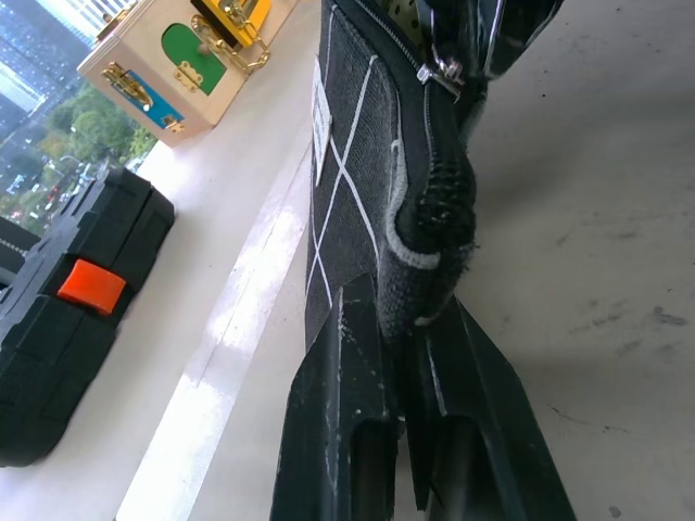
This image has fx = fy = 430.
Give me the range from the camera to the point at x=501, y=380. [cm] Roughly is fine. Around 6 cm.
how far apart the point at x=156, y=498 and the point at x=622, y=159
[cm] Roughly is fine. Around 23 cm.
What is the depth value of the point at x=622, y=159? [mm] Around 142 mm.
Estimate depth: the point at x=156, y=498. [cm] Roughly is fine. Around 19 cm.
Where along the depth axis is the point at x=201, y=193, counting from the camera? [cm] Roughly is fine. Around 36 cm.
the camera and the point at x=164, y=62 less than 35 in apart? Yep.
